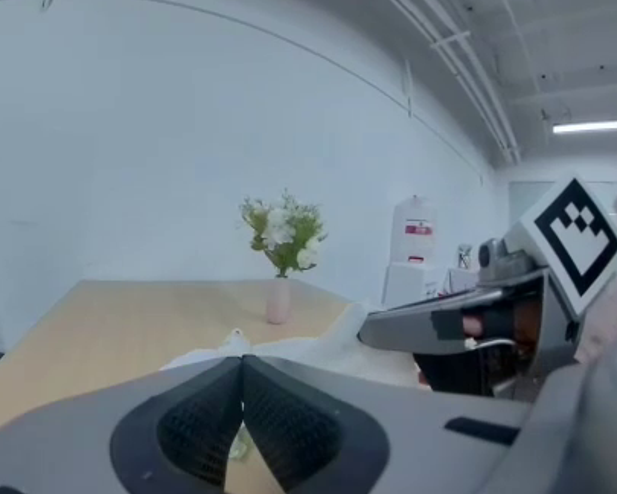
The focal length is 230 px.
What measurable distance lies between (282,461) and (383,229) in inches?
67.60

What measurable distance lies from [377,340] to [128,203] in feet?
2.991

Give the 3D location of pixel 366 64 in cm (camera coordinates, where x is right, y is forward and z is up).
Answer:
(51.5, 154.2, 137.1)

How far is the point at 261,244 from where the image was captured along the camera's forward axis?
57.8 centimetres

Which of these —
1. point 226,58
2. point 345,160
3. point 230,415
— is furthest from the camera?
point 345,160

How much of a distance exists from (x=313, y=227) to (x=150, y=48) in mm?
1060

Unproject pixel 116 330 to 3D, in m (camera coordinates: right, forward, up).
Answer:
(-0.393, 0.355, -0.181)

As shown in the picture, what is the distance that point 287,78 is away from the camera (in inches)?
43.16

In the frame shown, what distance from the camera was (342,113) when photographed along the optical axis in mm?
1362

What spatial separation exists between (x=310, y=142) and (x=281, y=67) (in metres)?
0.445

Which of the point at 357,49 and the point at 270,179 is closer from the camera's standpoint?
the point at 270,179

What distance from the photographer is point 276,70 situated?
105.1cm

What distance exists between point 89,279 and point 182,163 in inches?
23.50

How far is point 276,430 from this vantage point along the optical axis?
0.077 m

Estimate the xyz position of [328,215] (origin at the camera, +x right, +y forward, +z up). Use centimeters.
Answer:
(11.5, 132.6, 17.6)

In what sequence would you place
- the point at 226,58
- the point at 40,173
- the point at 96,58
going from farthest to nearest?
the point at 226,58 → the point at 96,58 → the point at 40,173

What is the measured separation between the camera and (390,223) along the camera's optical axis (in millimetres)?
1747

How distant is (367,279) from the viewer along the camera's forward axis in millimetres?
1625

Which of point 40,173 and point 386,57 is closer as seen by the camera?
point 40,173

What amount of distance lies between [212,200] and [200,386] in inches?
36.71

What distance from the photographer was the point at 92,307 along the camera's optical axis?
1.357ft

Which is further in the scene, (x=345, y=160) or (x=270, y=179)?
(x=345, y=160)

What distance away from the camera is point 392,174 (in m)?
1.730
